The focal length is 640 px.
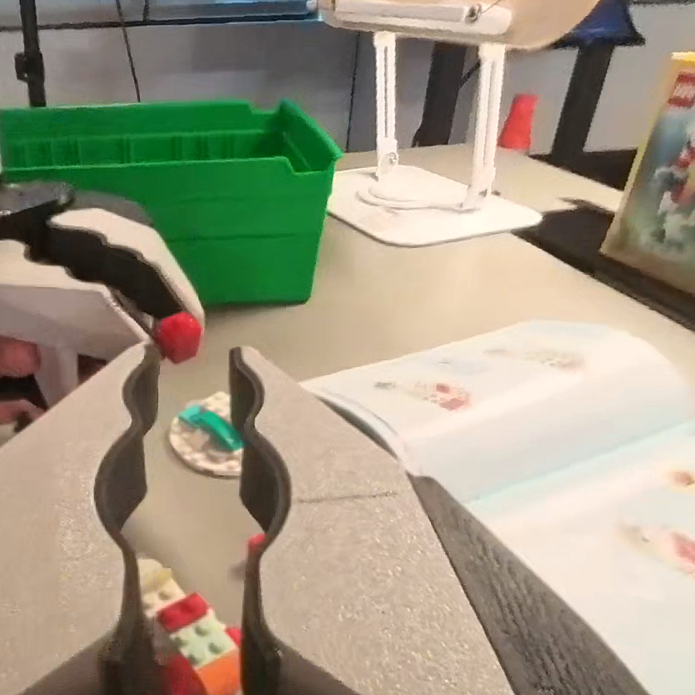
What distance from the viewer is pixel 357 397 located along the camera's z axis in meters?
0.336

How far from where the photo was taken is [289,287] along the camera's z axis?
459 millimetres

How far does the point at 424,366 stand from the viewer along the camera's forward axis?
1.227 feet

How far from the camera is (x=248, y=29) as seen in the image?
2.799 metres
